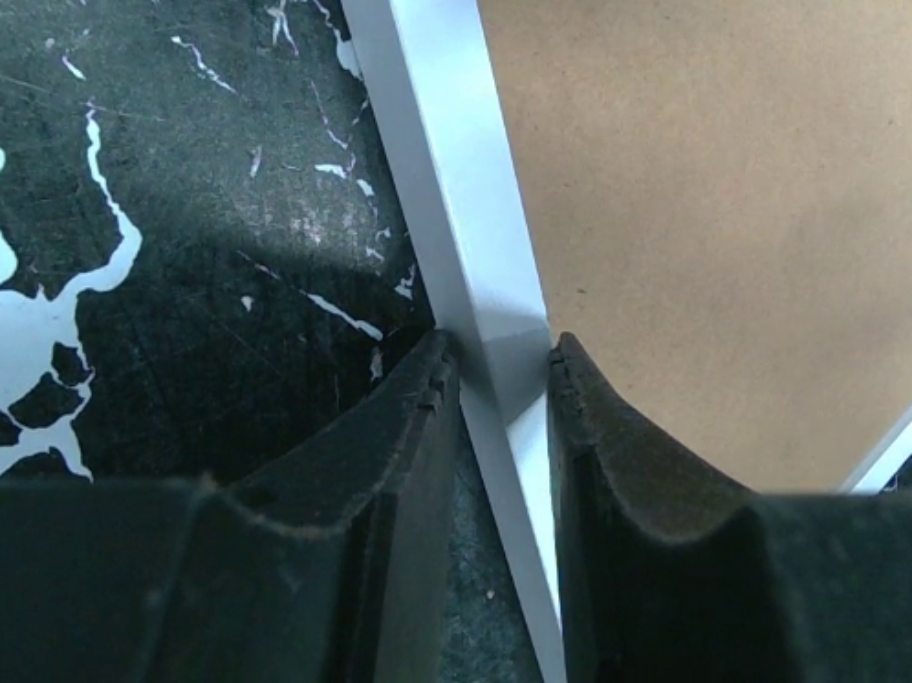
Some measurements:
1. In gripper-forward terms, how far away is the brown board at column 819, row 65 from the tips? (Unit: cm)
Approximately 8.3 centimetres.
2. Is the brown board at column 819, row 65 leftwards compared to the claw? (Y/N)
N.
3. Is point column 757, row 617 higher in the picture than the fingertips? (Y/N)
N.
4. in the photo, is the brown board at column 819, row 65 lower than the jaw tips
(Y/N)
N.
